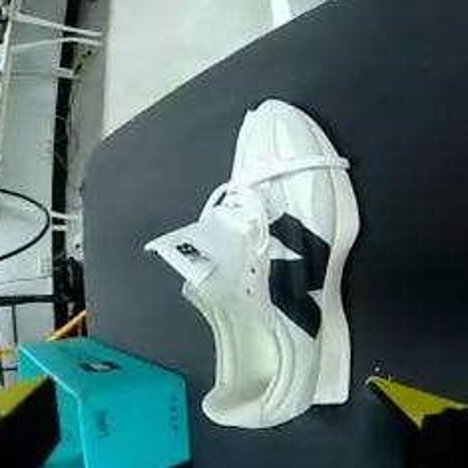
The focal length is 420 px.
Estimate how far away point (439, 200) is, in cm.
28.2
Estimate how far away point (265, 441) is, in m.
0.428
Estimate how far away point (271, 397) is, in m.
0.310
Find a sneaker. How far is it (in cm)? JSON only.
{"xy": [259, 261], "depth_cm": 31.7}
